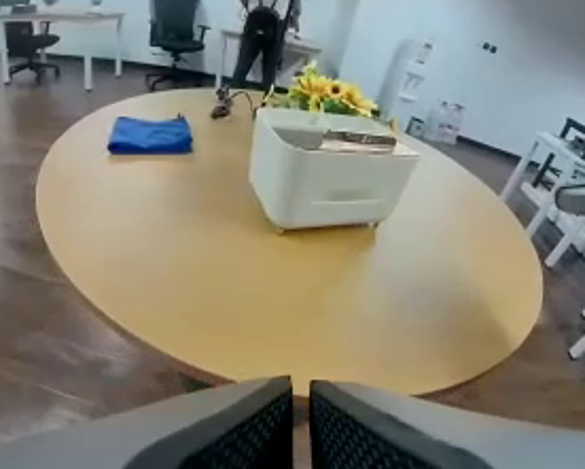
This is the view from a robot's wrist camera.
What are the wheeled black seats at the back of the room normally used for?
They are normally used for sitting at a desk while working.

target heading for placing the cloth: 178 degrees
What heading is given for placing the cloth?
The heading given is 178 degrees.

What's the distance from my viewpoint to the spot at [405, 1], in centimetres? Digits only.
279.3

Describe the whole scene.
A round, light wood table fills most of the view, holding a white container, a folded blue cloth and some yellow flowers. Behind it are white desks, black office chairs and a person in dark trousers standing near the far wall. The floor is dark wood and the walls are pale.

Could you estimate how far the box @ [323, 168] is from the camera, in centimetres? Digits only.
33.3

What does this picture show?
It shows a round wooden table in an office-like room, with a white bin, a blue cloth and yellow flowers on it, seen from above a gripper.

Work out how far the spot at [350, 75] is from the camera's viewpoint. (Unit: centimetres) Digits only.
333.1

